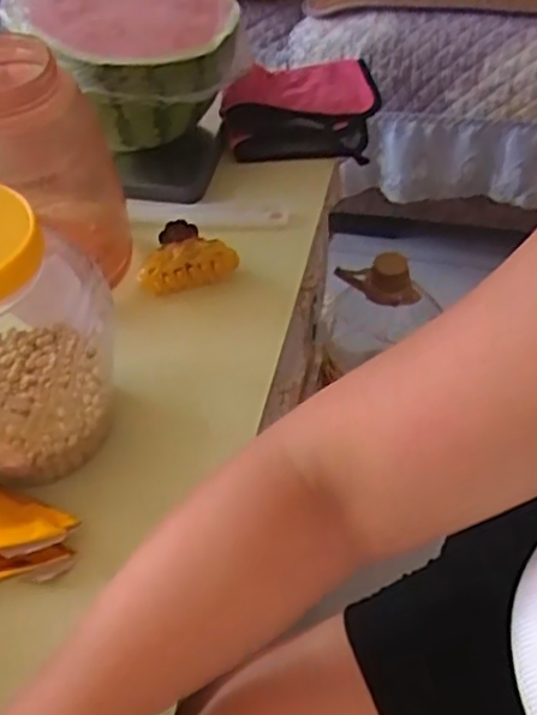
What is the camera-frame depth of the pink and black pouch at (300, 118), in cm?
78.2
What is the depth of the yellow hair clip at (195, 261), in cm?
63.6
